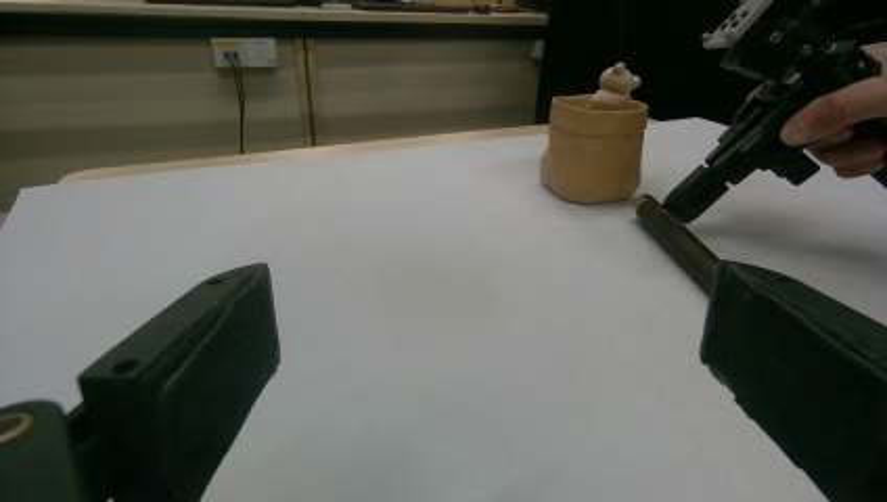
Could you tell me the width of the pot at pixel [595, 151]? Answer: about 7.1 cm
